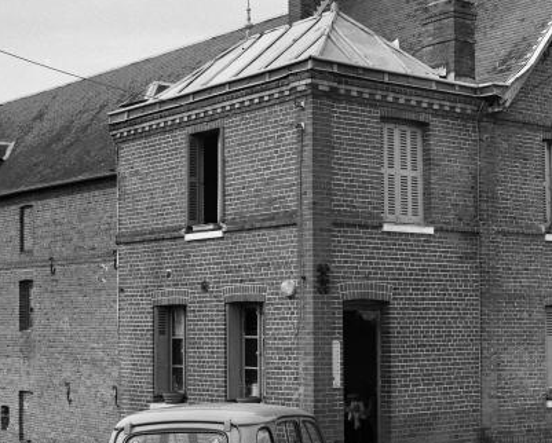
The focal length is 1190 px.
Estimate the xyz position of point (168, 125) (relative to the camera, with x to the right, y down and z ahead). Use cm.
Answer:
(-193, -172, 2147)

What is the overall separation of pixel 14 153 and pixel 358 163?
18916 millimetres

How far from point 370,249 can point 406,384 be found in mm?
2301

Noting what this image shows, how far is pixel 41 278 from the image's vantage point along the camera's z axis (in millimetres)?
30135

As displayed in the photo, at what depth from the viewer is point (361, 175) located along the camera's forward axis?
19.0m

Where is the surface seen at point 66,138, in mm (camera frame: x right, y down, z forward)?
(-5772, -2300, 32959)

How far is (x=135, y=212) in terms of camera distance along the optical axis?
879 inches

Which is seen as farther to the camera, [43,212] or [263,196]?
[43,212]

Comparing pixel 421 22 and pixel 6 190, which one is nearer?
pixel 421 22

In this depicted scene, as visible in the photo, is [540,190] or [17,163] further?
[17,163]

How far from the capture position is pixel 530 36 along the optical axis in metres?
21.9

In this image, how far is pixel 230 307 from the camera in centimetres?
2003

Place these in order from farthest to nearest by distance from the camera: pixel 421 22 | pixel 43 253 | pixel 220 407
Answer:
1. pixel 43 253
2. pixel 421 22
3. pixel 220 407

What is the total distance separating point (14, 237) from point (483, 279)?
49.7 feet

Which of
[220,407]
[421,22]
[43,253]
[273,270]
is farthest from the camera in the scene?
[43,253]

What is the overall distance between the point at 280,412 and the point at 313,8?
18630 millimetres

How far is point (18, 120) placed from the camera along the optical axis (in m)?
38.4

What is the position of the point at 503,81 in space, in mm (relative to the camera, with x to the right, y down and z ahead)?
(4001, -2462, 20851)

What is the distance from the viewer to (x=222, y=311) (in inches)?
790

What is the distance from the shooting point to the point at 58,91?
3799cm

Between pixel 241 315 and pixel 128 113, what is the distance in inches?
188

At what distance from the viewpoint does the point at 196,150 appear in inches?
835

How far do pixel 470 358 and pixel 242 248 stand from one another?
438 cm
